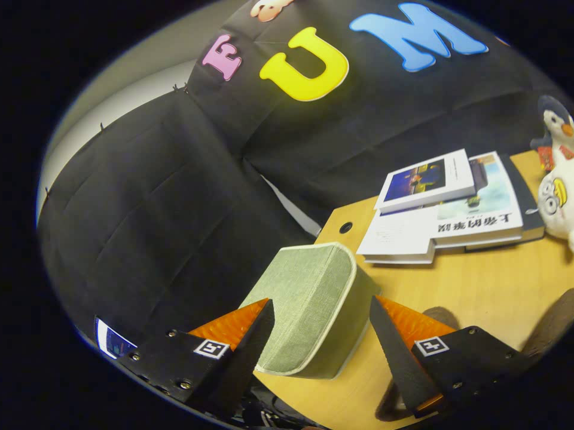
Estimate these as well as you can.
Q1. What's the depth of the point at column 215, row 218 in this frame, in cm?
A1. 87.5 cm

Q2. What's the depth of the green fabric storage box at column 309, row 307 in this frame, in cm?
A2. 24.1 cm

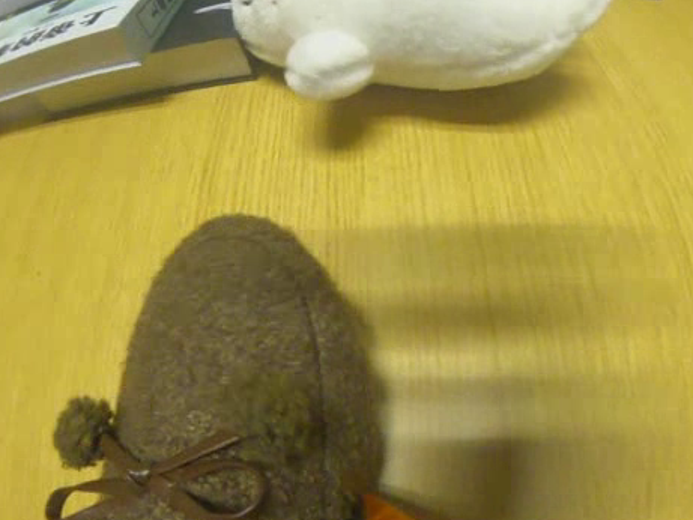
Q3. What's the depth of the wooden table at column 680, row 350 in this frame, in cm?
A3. 17.2 cm

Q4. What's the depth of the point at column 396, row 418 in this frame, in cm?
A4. 17.5 cm

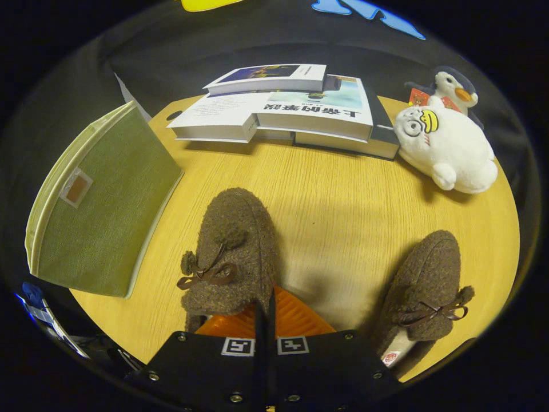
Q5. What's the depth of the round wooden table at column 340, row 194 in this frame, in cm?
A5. 22.8 cm

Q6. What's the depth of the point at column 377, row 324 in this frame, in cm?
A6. 12.6 cm

